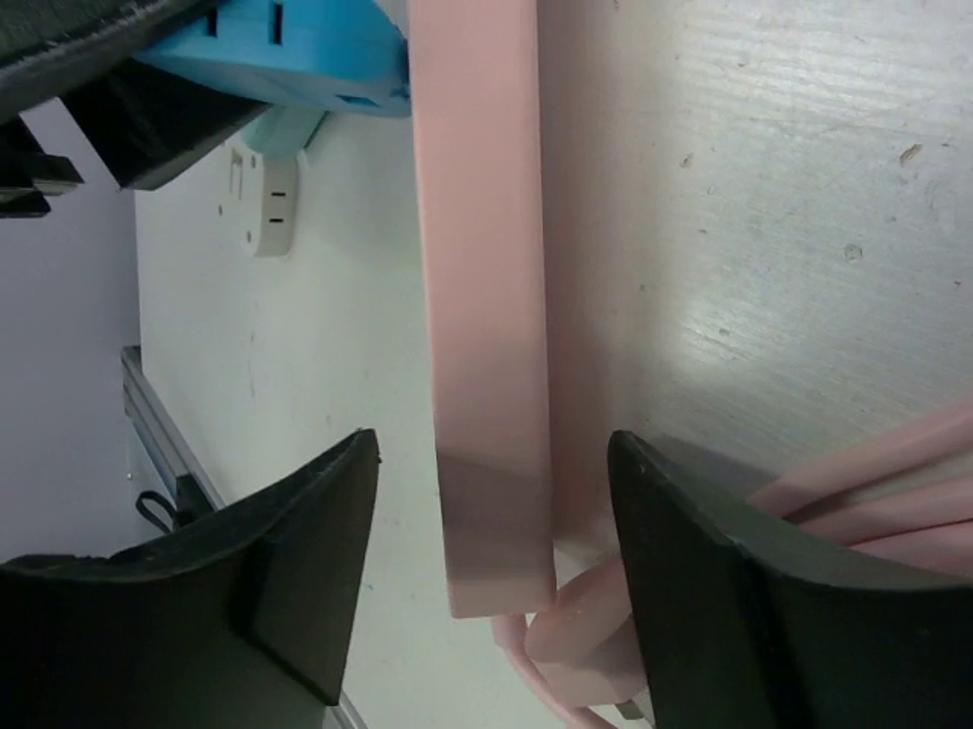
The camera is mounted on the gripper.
If the two were slid sideways, each keeping its distance from the camera, until they overlapped in the picture, which of the white plug or the pink strip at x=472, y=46 would be on top?
The pink strip
If I rotate the picture 90 degrees clockwise, is the gripper below or above the white plug?
Below
After rotating the frame by 180°, which direction from the white plug, left or right, would you look to find the pink strip?
Left
Suppose a leash fixed at the camera lets a toy go as far as the pink strip at most. Could the toy get to the white plug?
No
